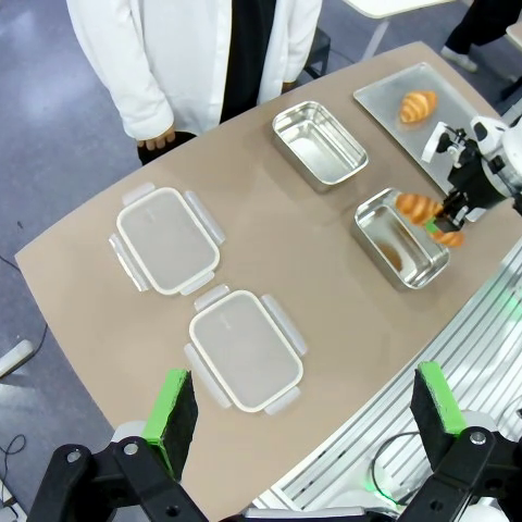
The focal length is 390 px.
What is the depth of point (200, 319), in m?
0.64
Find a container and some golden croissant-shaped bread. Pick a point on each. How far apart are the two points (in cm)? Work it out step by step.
Container: pixel (327, 157), depth ≈ 79.7 cm
Golden croissant-shaped bread: pixel (419, 103), depth ≈ 85.8 cm
Offset across the image ≈ 27.6 cm
Depth offset = 85.8 − 79.7 = 6.1 cm
Distance = √(offset across the image² + depth offset²) = √(27.6² + 6.1²) = 28.3 cm
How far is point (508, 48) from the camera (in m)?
2.65
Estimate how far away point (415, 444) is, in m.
0.78
